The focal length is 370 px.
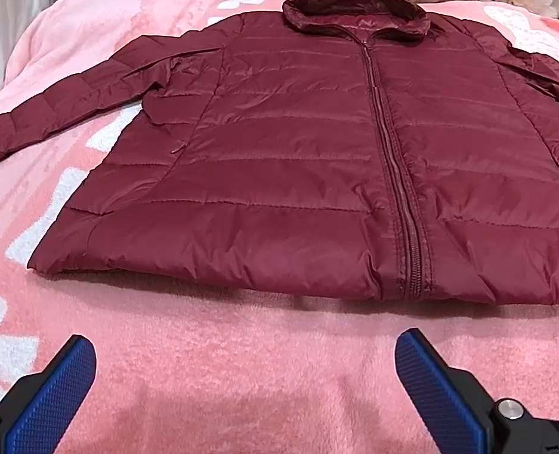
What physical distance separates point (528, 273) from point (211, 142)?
25.6 cm

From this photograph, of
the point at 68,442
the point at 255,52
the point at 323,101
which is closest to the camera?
the point at 68,442

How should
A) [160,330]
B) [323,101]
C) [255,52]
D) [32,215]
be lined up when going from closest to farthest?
[160,330] < [32,215] < [323,101] < [255,52]

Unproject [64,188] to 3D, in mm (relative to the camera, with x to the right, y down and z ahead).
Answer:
(-197, -36, 295)

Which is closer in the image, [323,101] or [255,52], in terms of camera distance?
[323,101]

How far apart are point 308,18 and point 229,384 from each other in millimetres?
570

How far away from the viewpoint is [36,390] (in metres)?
0.070

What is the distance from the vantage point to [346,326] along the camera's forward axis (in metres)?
0.200

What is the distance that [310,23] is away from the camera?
0.485 m

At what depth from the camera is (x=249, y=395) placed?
17.5 cm

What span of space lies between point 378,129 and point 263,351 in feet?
0.695

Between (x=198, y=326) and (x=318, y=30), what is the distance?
45.9 centimetres

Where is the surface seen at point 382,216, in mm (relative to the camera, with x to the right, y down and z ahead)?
(60, -6, 208)

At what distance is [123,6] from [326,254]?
0.636m

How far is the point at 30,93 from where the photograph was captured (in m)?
0.460

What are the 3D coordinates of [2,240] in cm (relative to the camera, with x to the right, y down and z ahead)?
(-24.1, 1.2, 25.3)

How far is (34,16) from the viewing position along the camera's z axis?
1.824 feet

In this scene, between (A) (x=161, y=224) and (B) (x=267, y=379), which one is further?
(A) (x=161, y=224)

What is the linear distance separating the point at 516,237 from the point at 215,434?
0.671 ft

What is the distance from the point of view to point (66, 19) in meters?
0.535

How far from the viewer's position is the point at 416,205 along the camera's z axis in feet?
0.711

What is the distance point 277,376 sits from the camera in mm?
182

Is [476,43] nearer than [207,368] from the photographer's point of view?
No
